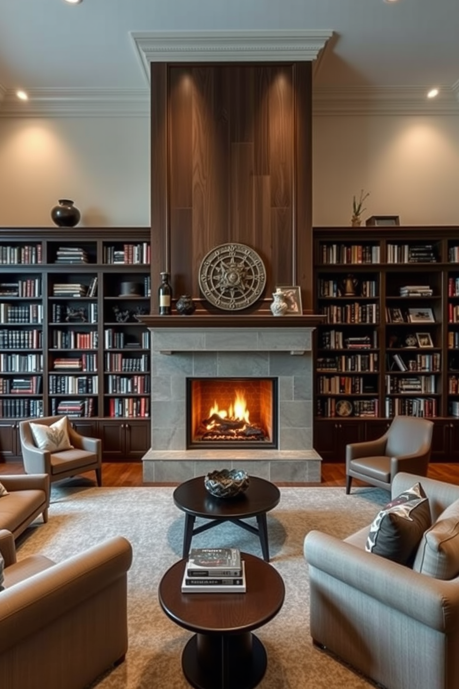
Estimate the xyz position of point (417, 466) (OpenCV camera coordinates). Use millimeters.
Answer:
(1692, 1104, 3373)

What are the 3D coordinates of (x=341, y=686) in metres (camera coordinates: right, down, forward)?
(0.51, 1.54, 1.68)

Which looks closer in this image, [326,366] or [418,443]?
[418,443]

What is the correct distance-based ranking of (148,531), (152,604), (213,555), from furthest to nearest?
1. (148,531)
2. (152,604)
3. (213,555)

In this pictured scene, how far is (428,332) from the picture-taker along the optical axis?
193 inches

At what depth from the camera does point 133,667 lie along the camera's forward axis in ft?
5.86

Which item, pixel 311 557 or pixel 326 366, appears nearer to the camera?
pixel 311 557

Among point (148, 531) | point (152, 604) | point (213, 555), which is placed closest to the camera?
point (213, 555)

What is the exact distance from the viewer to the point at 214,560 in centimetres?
176

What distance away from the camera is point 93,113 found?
16.4 ft

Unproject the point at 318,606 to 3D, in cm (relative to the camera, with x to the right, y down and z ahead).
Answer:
(44, 129, 184)

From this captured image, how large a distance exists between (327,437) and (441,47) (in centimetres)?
460

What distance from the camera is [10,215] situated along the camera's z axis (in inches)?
198

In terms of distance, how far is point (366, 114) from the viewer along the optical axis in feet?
16.4

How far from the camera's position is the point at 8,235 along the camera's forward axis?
4609mm

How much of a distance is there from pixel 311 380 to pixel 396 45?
3749mm

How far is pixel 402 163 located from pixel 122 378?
4.68 m

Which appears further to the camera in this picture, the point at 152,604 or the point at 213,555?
the point at 152,604

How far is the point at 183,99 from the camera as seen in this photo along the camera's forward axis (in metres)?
4.15

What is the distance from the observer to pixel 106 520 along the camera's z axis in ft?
10.6

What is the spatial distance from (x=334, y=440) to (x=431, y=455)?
123 centimetres

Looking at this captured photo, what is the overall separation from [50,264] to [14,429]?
6.91 ft

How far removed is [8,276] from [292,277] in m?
3.69
